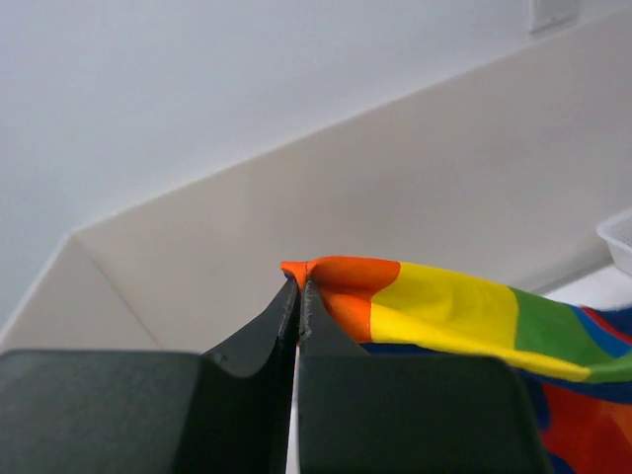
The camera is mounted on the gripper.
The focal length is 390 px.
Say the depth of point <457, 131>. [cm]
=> 65.8
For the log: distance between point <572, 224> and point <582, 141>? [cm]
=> 19.0
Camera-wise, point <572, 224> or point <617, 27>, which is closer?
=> point <617, 27>
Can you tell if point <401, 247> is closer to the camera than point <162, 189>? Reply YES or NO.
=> NO
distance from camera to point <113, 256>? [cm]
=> 60.9
